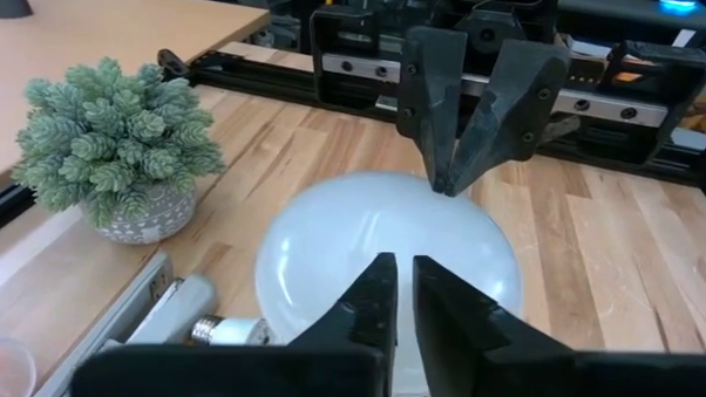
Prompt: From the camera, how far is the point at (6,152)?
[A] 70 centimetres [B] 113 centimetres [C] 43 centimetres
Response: C

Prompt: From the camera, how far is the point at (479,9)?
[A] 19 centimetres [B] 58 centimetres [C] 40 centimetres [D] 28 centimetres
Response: A

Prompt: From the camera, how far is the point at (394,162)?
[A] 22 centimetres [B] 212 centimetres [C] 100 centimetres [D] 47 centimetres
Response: D

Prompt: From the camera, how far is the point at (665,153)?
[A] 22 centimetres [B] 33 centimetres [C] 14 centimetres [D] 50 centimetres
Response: D

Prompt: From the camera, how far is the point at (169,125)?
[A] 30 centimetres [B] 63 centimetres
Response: A

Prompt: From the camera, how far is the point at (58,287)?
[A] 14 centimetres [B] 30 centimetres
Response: B

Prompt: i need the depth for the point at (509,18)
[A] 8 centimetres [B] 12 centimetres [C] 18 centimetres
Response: C

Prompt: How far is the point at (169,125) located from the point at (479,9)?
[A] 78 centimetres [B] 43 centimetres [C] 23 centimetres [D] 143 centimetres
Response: C

